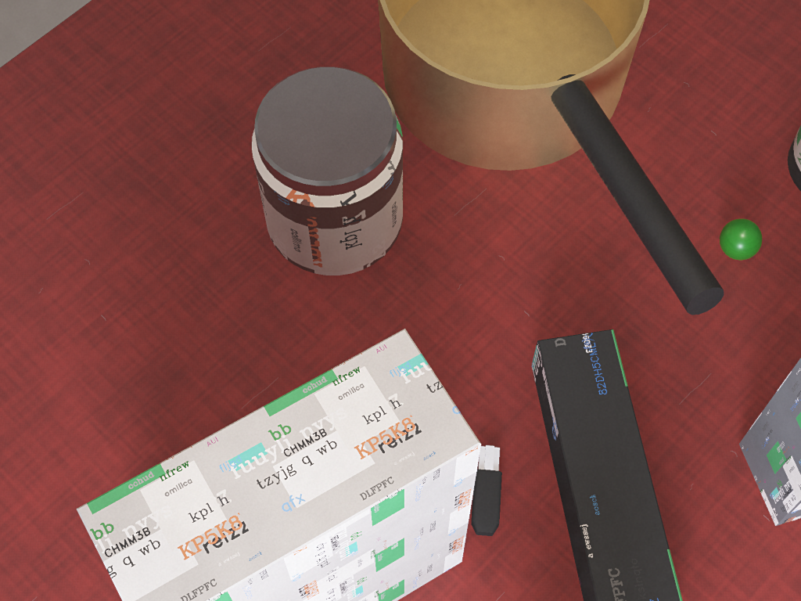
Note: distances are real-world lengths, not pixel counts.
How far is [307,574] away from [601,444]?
0.721 feet

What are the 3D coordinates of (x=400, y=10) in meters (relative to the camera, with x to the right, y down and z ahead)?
(0.000, -0.200, 0.878)

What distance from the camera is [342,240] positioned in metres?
0.76

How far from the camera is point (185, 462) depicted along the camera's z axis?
0.54 m

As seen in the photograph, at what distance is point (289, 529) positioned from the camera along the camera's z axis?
0.53 metres

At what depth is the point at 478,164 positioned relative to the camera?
83.6cm

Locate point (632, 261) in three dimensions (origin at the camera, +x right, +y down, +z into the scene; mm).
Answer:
(147, -25, 808)

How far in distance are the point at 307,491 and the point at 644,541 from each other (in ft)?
0.78

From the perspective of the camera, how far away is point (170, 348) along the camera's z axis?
78.3cm

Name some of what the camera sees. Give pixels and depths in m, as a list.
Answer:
- plug (486, 492): 0.731 m

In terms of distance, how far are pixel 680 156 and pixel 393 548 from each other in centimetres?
36.9

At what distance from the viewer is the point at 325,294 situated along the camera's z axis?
2.622 ft

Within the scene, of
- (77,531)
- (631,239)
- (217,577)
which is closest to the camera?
(217,577)

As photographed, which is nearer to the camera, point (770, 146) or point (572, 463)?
point (572, 463)

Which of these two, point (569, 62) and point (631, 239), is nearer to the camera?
point (631, 239)

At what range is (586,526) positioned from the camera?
0.69 m

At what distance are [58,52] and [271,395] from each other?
11.79 inches

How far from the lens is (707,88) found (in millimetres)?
866
